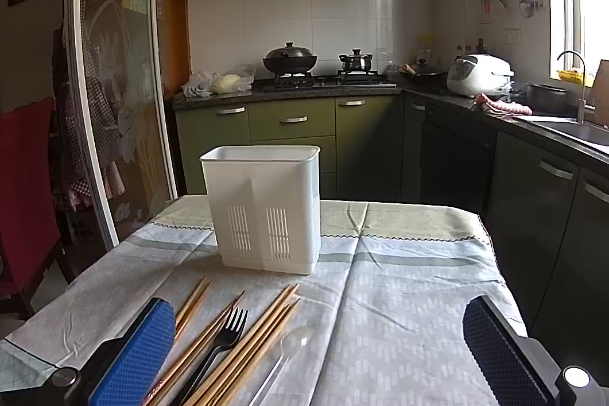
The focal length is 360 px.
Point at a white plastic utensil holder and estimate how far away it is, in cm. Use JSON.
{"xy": [263, 209], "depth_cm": 42.7}
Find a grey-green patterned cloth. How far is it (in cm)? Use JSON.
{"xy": [404, 344], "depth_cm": 33.5}
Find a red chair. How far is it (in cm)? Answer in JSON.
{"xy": [19, 194], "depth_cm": 86.4}
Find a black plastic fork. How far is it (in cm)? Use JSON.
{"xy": [209, 361], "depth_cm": 31.8}
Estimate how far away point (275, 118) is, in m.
1.85
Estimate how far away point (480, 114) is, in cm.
114.8
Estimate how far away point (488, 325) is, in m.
0.09
